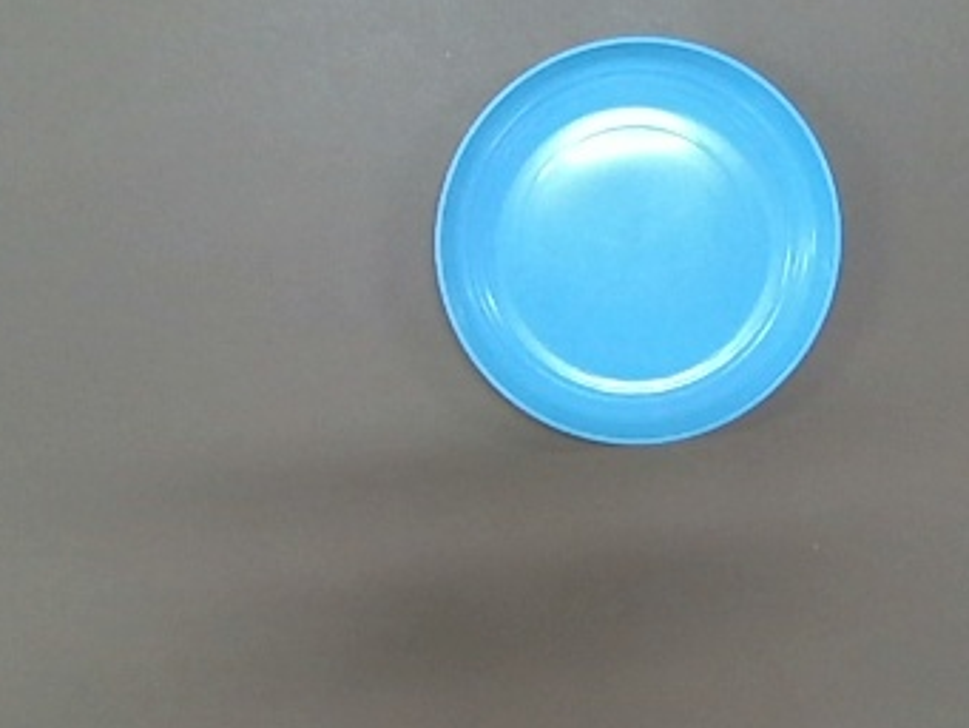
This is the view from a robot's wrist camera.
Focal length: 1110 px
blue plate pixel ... (x=640, y=240)
